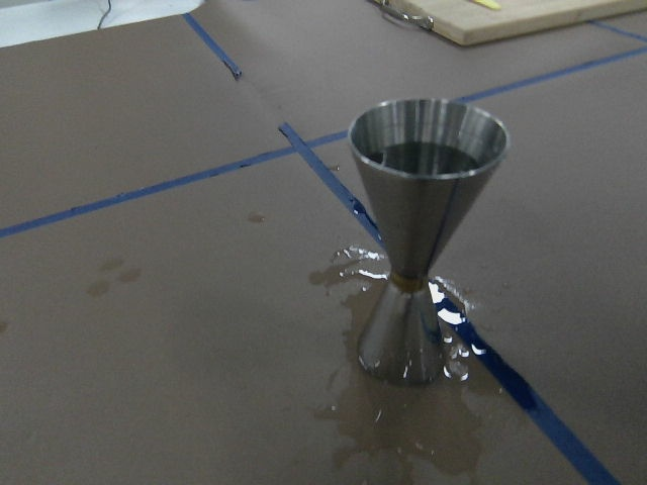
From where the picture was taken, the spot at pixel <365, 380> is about 23 cm away.
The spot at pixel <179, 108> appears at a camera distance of 43 cm.
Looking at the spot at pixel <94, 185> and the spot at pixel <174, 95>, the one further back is the spot at pixel <174, 95>.
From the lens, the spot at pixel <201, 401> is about 22 cm away.
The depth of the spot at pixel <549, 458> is 19 cm.
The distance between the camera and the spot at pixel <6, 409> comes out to 22 cm.
